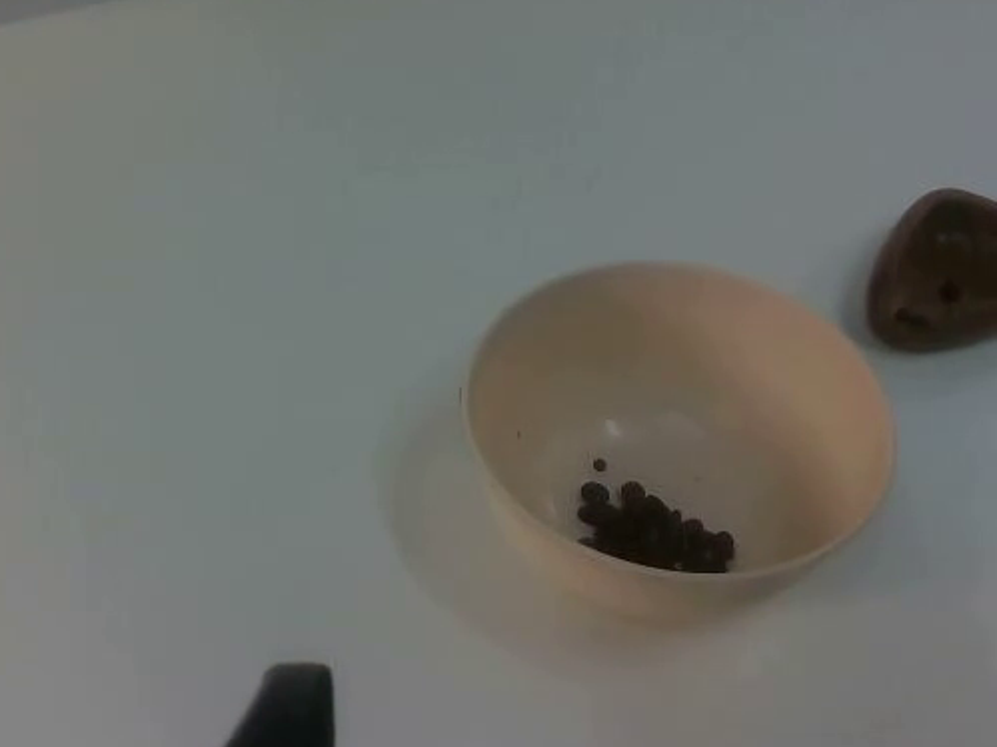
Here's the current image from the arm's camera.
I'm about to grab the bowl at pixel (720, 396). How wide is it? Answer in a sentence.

Side to side, the width of the bowl at pixel (720, 396) is about 145 mm.

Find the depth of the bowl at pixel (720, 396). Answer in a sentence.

From the viewpoint of this photo, the bowl at pixel (720, 396) is 495 mm away.

